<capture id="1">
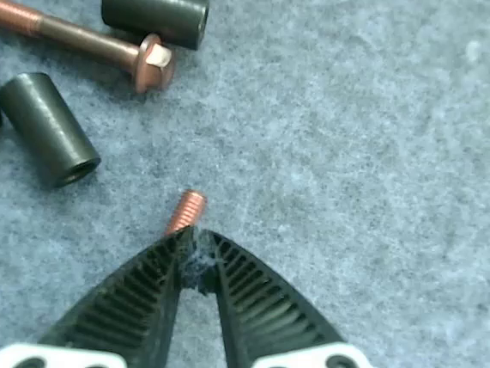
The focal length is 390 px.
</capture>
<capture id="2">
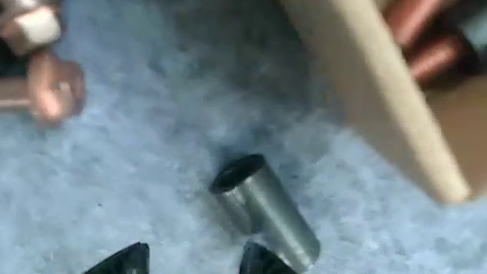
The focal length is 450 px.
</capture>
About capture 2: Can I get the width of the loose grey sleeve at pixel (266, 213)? 1.7 cm.
